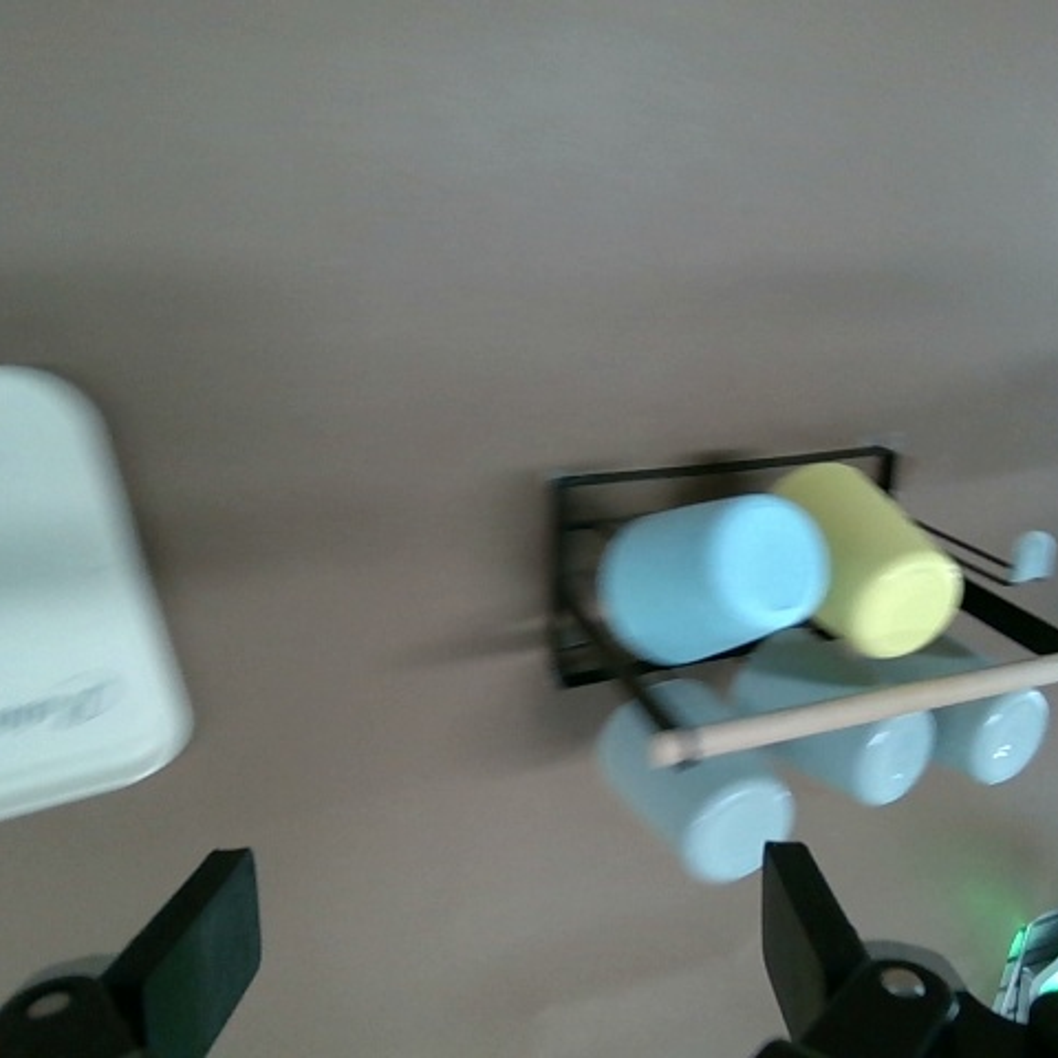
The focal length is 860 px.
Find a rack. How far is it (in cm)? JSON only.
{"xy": [594, 505], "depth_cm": 49.2}
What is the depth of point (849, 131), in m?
0.467
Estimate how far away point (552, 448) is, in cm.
47.4
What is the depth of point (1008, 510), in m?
0.610
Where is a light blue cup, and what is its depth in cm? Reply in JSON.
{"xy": [706, 578], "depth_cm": 34.9}
